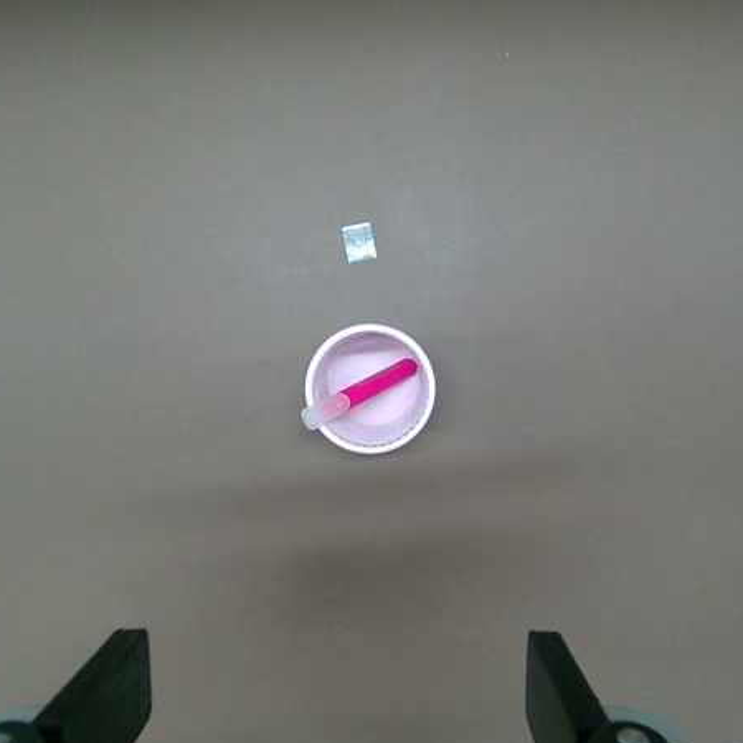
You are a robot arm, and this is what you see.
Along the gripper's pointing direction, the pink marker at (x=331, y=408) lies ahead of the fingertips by 0.295 m.
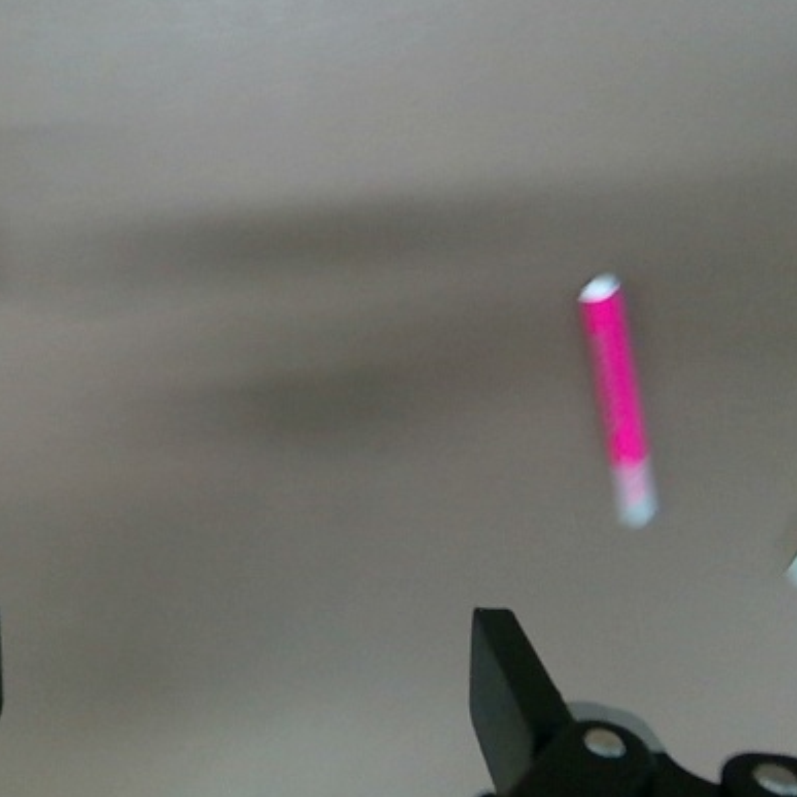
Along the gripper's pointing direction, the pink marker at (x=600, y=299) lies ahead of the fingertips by 0.219 m.
